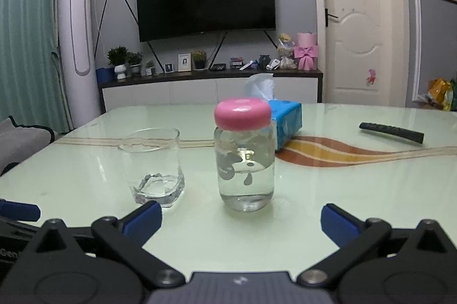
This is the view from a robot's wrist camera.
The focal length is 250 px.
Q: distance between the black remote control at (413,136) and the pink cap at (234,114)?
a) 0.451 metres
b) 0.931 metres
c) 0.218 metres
a
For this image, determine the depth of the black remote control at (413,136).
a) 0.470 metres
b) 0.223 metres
a
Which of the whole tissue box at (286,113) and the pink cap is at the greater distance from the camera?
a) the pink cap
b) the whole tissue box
b
